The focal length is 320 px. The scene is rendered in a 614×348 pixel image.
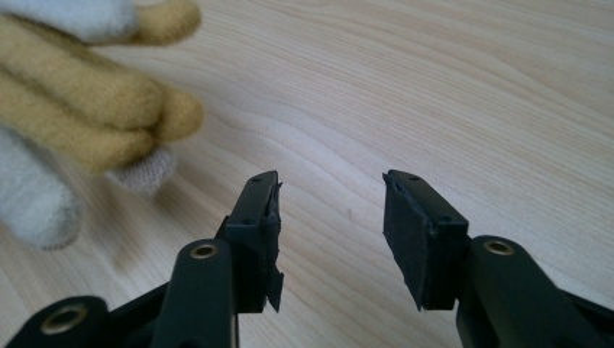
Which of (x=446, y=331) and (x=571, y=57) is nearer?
(x=446, y=331)

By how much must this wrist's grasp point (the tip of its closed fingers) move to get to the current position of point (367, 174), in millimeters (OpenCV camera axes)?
(24, -6, 57)

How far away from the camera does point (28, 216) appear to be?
0.360 ft

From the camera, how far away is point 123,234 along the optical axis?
0.176 meters

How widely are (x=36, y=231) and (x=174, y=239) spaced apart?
65 millimetres

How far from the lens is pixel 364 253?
15.0 cm

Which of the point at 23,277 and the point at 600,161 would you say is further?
the point at 23,277

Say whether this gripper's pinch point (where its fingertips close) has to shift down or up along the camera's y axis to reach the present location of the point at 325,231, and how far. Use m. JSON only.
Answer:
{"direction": "down", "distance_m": 0.022}

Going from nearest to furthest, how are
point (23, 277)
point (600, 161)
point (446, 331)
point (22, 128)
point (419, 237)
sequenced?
point (419, 237)
point (22, 128)
point (446, 331)
point (600, 161)
point (23, 277)

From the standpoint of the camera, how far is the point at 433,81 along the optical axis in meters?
0.191

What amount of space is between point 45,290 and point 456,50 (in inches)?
10.93

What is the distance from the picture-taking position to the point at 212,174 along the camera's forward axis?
0.609 ft

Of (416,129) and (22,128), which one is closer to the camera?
(22,128)

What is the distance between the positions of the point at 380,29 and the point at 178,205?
17.8 cm

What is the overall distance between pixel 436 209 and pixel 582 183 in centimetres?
12.4

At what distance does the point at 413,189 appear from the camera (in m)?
0.086

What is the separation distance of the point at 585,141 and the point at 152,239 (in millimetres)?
231

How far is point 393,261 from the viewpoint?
5.73 inches

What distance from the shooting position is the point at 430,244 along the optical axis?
0.071m

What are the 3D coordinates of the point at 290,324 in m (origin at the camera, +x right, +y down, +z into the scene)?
(-0.007, 0.067, 0.140)

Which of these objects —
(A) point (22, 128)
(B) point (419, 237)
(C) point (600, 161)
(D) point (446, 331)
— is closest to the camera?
(B) point (419, 237)

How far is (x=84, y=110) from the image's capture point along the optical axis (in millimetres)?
105

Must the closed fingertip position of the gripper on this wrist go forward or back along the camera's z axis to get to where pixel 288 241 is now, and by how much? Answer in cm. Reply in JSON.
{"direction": "forward", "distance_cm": 4.6}

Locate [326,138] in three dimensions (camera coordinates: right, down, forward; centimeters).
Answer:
(1.2, -2.1, 18.4)

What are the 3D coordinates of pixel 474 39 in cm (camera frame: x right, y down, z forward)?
(10.8, -8.6, 20.2)

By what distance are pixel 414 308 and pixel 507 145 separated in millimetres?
97

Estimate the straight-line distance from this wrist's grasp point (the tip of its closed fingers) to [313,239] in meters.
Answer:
0.052
